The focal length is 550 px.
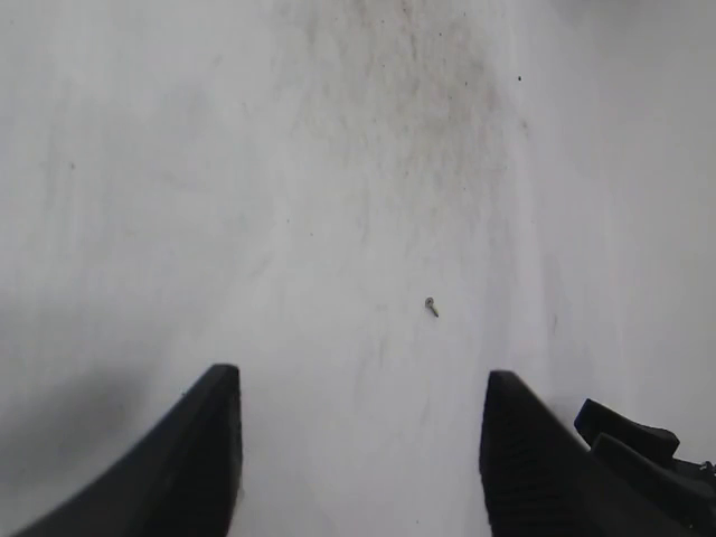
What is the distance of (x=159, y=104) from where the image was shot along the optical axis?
0.627 feet

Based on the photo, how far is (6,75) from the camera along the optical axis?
15.7 centimetres

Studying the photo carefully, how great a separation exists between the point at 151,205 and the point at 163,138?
0.024 m

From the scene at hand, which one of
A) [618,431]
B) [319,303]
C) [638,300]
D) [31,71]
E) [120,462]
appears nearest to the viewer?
[120,462]

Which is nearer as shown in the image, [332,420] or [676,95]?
[332,420]

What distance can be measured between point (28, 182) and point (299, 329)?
11.3 centimetres

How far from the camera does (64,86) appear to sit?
0.169m

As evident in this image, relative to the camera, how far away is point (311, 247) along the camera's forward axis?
0.767ft

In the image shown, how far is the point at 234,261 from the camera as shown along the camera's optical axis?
208mm

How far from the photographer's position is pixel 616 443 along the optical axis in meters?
0.360

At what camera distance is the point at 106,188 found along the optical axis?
0.176 metres

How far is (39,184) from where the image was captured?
0.162 meters

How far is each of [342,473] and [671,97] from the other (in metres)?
0.582

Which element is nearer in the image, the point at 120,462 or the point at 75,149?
the point at 120,462

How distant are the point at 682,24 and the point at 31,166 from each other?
0.707m

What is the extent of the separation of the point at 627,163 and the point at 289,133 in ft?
1.659

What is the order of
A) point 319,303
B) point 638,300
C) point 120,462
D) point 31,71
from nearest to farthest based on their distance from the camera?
point 120,462
point 31,71
point 319,303
point 638,300

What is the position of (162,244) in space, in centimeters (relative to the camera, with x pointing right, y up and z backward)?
(-6.7, 0.0, -18.8)

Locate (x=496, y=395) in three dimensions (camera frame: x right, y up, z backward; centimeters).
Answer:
(2.7, -3.0, -11.1)

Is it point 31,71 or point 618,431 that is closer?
point 31,71

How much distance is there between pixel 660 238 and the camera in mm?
587

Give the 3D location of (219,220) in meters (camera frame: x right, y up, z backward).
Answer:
(-0.051, 0.009, -0.204)

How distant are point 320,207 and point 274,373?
72mm
